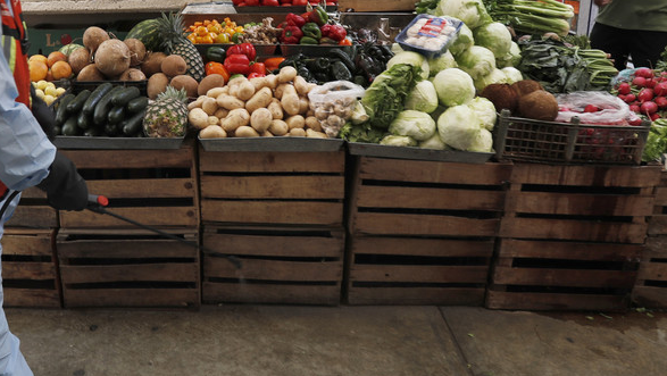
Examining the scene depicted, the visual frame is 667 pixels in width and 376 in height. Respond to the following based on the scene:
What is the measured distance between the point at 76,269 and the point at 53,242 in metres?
0.20

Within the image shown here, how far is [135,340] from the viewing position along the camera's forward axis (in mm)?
3431

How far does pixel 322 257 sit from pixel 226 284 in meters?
0.58

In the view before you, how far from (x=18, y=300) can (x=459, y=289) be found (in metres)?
2.57

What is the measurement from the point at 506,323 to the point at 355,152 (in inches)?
50.0

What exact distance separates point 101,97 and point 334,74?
4.81 feet

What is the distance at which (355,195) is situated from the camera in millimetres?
3682

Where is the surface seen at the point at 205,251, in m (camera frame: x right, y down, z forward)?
(-0.73, 0.36, 3.58)

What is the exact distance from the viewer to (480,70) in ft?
13.6

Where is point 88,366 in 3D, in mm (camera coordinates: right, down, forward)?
(-1254, 912, 3198)

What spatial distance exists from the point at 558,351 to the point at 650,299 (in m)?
0.78

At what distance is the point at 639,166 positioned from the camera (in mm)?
3734

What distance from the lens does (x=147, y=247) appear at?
139 inches

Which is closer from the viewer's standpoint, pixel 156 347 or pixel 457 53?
pixel 156 347

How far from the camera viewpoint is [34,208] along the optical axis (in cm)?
344

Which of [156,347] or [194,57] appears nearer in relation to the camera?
[156,347]

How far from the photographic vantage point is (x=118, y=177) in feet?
11.6

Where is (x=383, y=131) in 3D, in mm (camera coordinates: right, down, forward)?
(264, -325, 3674)

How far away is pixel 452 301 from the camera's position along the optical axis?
3986 millimetres

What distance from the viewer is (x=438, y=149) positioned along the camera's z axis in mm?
3603
